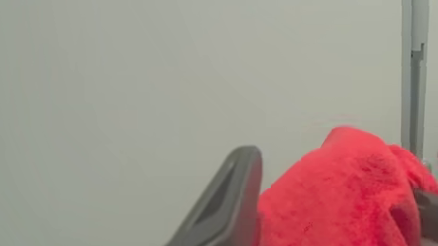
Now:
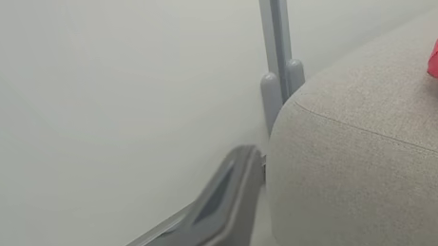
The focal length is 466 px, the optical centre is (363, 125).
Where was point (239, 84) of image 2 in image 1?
hidden
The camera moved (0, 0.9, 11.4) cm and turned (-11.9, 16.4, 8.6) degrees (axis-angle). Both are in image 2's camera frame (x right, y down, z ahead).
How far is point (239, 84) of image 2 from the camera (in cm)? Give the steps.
In image 1: hidden, so can't triangulate
Estimated depth ≈ 83.0 cm
